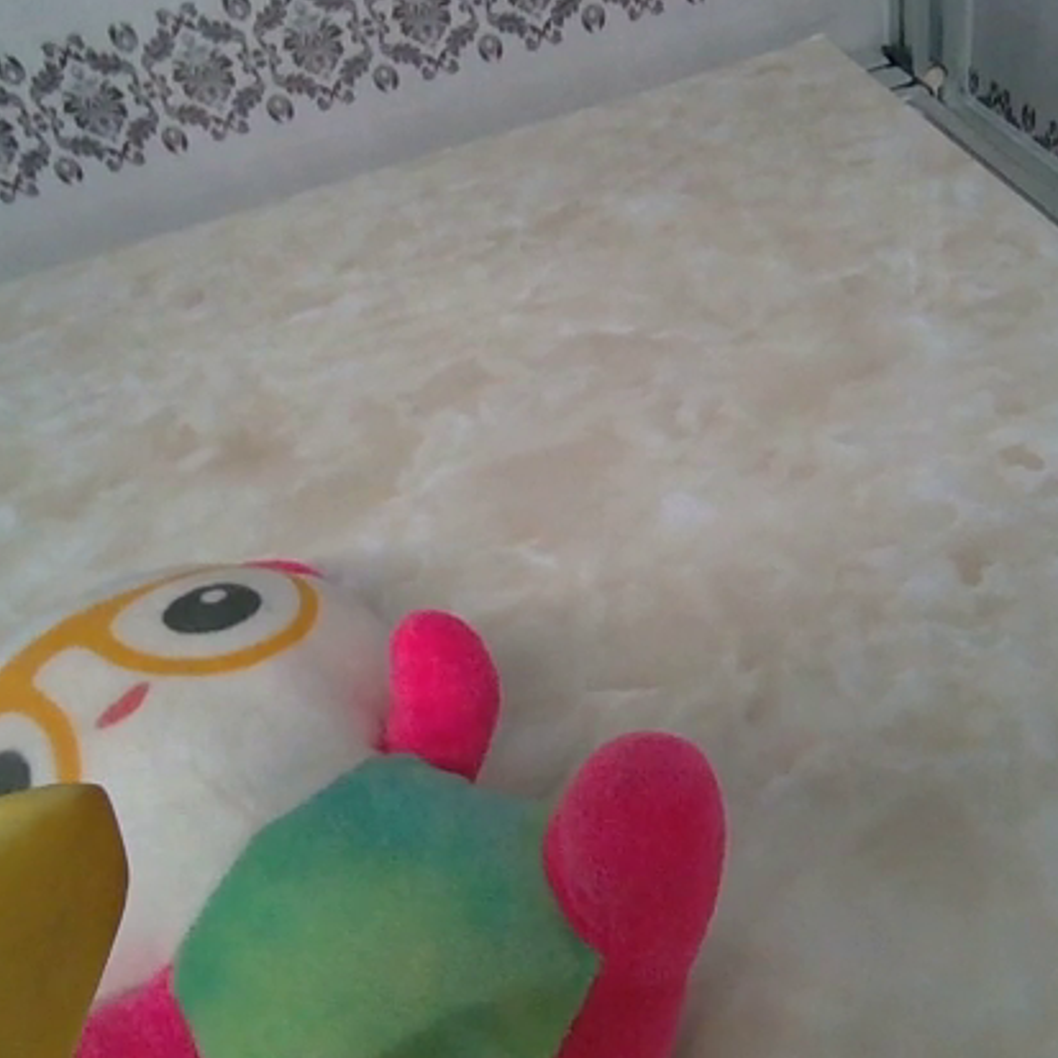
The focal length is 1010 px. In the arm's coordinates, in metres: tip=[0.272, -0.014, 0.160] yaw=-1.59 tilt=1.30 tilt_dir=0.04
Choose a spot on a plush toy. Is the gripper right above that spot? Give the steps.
Plush toy: pixel (308, 831)
Going straight down, the gripper lands: below the picture
Error right in the picture ≈ -0.078 m
Error up in the picture ≈ 0.052 m
Picture right, in the arm's axes = (cos(yaw), sin(yaw)) = (cos(-1.59), sin(-1.59)) = (-0.019, -1.000)
Picture up, in the arm's axes = (-sin(yaw), cos(yaw)) = (1.000, -0.019)
Move = error right × picture right + error up × picture up = -0.078 × (-0.019, -1.000) + 0.052 × (1.000, -0.019) = (0.053, 0.077) m
Target = tip + move = (0.272, -0.014) + (0.053, 0.077) = (0.325, 0.063) m
Distance to move = √(0.053² + 0.077²) = 0.093 m
Lined up (within 0.02 m)? 0.093 ≥ 0.02, so no
